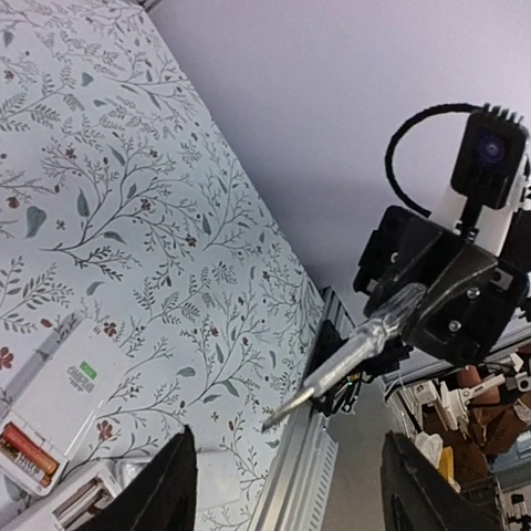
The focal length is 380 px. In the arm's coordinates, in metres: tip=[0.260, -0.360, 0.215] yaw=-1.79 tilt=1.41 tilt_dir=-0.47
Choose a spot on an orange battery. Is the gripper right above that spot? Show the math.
Orange battery: at (12, 434)
Spot straight below the gripper: (25, 475)
Gap right in the picture ≈ -0.017 m
Gap up in the picture ≈ 0.022 m
Picture right, in the arm's axes = (cos(yaw), sin(yaw)) = (cos(-1.79), sin(-1.79)) = (-0.217, -0.976)
Picture up, in the arm's axes = (-sin(yaw), cos(yaw)) = (0.976, -0.217)
Move = gap right × picture right + gap up × picture up = -0.017 × (-0.217, -0.976) + 0.022 × (0.976, -0.217) = (0.025, 0.012) m
New position = tip + move = (0.260, -0.360) + (0.025, 0.012) = (0.285, -0.348) m
Distance to move = √(0.025² + 0.012²) = 0.028 m
Lined up (within 0.02 m)? 0.028 ≥ 0.02, so no
